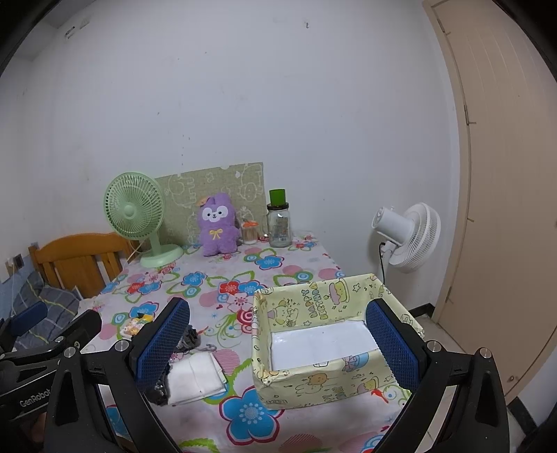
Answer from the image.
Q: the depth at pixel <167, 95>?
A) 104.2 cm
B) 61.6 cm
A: B) 61.6 cm
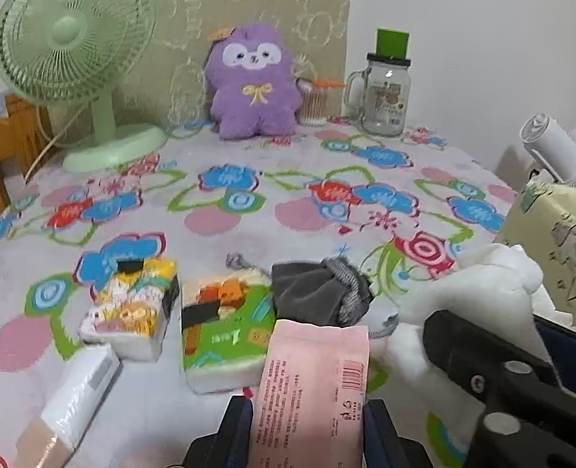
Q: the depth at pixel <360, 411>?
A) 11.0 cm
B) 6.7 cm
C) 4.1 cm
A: A) 11.0 cm
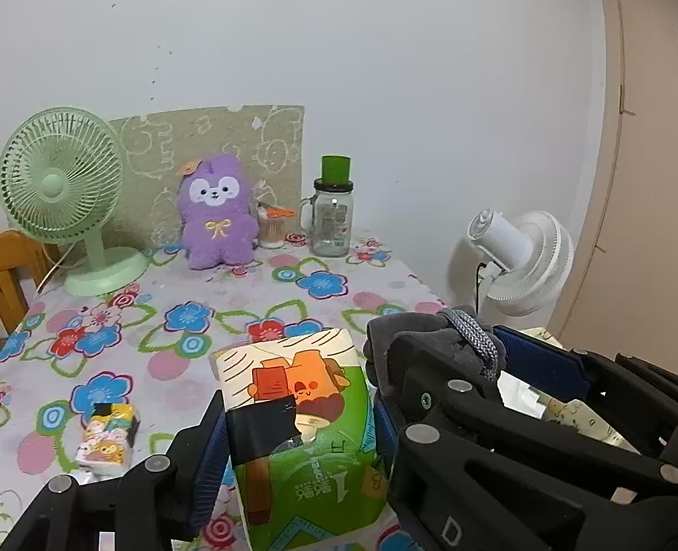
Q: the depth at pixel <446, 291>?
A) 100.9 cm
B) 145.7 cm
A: A) 100.9 cm
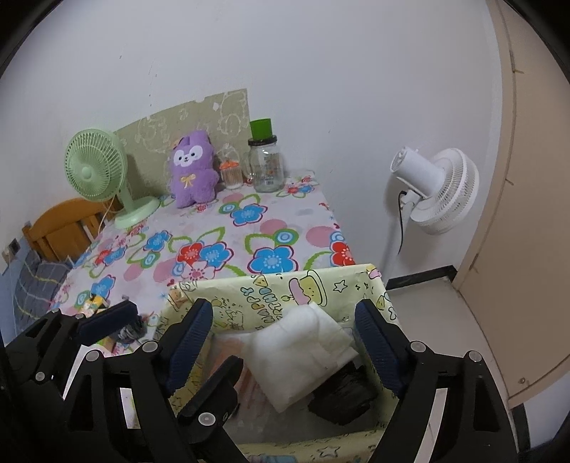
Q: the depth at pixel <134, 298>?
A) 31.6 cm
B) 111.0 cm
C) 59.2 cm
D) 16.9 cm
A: A) 31.6 cm
